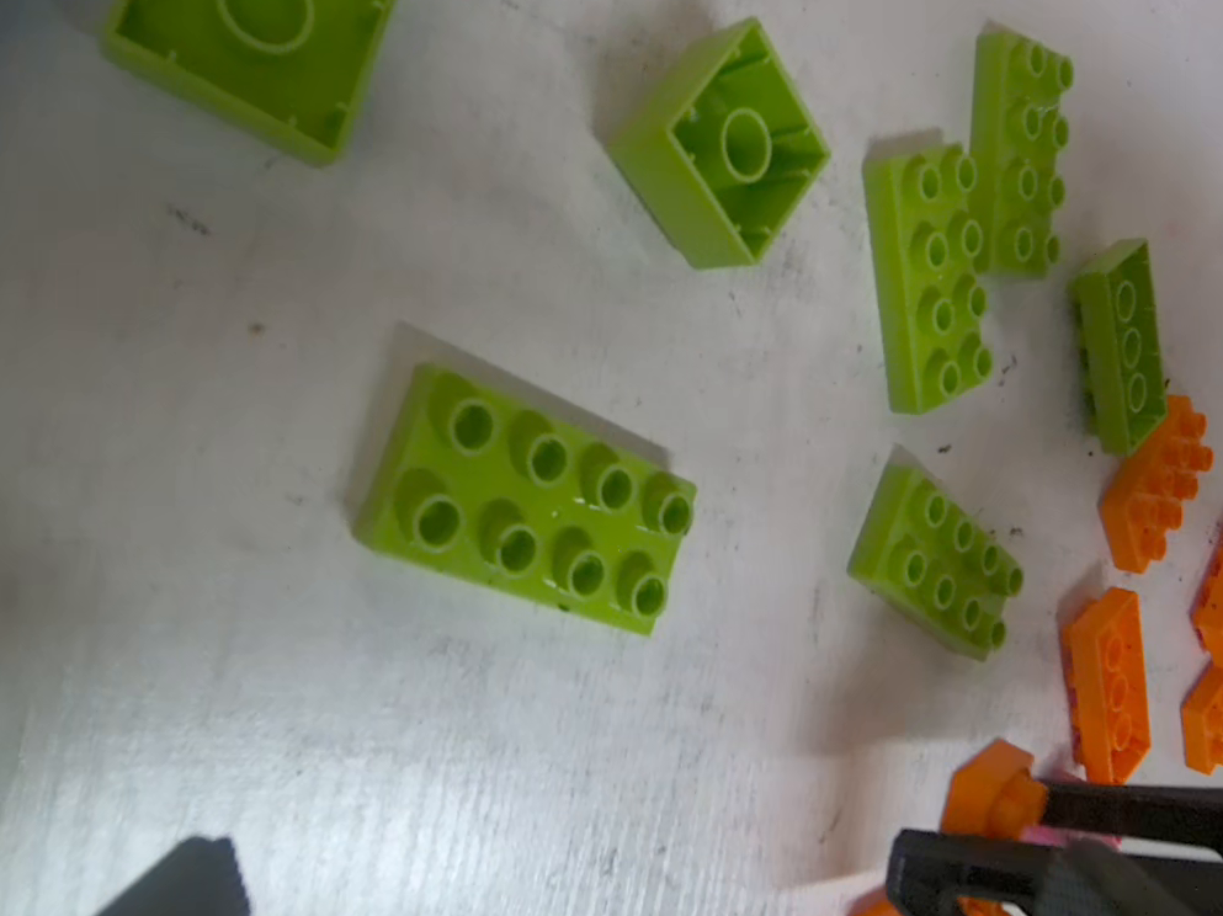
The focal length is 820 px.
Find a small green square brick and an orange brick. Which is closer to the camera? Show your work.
Small green square brick: pixel (718, 153), depth ≈ 15.6 cm
Orange brick: pixel (1154, 486), depth ≈ 30.5 cm
Comparison: 15.6 < 30.5
Answer: small green square brick
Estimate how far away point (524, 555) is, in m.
0.147
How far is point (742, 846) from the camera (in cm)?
20.3
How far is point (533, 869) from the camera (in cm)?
16.7
